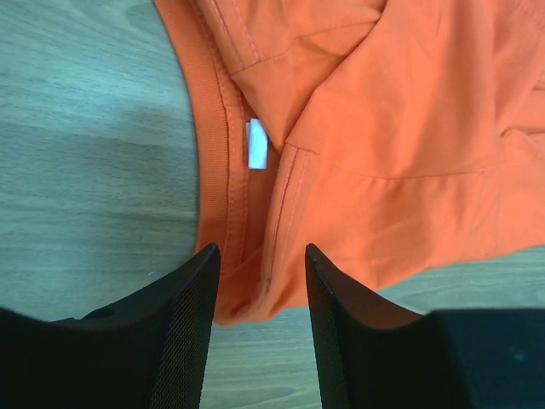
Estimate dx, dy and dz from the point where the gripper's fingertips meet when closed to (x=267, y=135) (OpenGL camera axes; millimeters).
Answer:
(3, 58, -28)

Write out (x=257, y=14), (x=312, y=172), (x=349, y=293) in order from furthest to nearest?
(x=312, y=172) → (x=257, y=14) → (x=349, y=293)

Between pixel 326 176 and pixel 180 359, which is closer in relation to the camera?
pixel 180 359

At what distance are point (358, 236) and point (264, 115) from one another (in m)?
0.094

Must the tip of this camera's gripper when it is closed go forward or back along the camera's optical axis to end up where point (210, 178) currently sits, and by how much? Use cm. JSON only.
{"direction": "forward", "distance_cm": 3.0}

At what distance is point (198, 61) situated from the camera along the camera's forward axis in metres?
0.164

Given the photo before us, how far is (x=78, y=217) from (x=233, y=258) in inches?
3.23

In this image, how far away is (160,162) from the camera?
17.0 cm

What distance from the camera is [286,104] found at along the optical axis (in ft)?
0.558

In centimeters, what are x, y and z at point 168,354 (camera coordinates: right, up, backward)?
(-2.6, -3.5, -8.0)

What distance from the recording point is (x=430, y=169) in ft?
0.668

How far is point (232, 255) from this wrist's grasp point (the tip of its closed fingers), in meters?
0.047

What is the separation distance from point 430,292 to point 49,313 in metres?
0.260

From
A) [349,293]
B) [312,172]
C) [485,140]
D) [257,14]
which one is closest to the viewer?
[349,293]

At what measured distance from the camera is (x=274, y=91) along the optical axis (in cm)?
16.2

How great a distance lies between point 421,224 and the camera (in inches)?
7.91

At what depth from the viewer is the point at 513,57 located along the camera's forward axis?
0.220 meters

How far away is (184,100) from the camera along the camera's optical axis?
16.9 cm

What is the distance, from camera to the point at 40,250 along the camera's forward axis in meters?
0.158

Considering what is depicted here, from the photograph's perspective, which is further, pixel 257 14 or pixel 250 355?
pixel 250 355

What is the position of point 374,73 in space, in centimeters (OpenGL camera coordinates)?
(5.5, 7.5, -18.5)

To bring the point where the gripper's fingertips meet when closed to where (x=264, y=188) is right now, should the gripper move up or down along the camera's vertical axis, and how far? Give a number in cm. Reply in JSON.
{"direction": "up", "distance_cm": 3.0}

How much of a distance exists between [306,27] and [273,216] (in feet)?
0.311

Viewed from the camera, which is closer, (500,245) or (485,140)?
(485,140)

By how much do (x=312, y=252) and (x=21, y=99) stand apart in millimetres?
141

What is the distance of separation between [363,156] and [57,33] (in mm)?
163

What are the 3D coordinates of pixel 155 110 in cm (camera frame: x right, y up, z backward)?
(-5.9, 4.9, -16.5)
